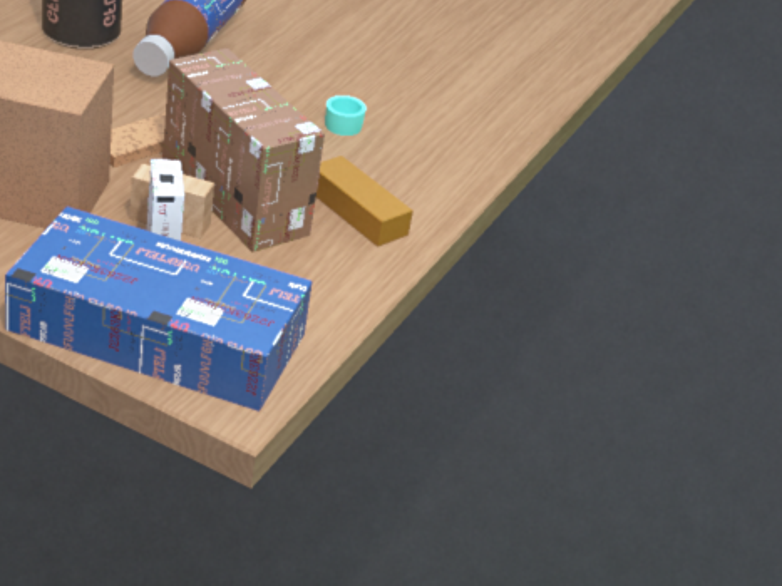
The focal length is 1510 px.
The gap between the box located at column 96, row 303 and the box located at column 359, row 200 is 4.7in.
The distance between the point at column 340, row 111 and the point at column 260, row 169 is 8.4in.
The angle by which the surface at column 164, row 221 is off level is 90°.
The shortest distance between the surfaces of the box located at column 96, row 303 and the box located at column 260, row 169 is 2.7in.
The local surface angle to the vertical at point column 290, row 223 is 0°.
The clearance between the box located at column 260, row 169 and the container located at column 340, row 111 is 3.7in.
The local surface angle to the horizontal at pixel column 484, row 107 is 0°.
